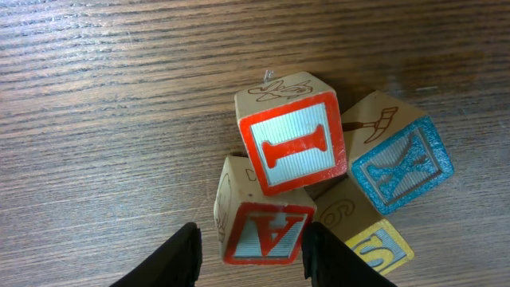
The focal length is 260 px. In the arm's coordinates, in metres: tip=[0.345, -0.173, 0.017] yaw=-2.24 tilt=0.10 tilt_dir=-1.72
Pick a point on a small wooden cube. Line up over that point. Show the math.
Small wooden cube: at (288, 111)
Spot straight below the gripper: (253, 235)
Gap right in the picture ~ 0.010 m
Gap up in the picture ~ 0.047 m
Picture right, in the arm's axes = (cos(yaw), sin(yaw)) = (cos(-2.24), sin(-2.24)) = (-0.620, -0.784)
Picture up, in the arm's axes = (-sin(yaw), cos(yaw)) = (0.784, -0.620)
Move = gap right * picture right + gap up * picture up = 0.010 * (-0.620, -0.784) + 0.047 * (0.784, -0.620) = (0.031, -0.037) m
New position = tip + move = (0.345, -0.173) + (0.031, -0.037) = (0.376, -0.210) m
Distance to move = sqrt(0.031**2 + (-0.037)**2) = 0.048 m
Lined up already (within 0.02 m)? 0.048 >= 0.02, so no
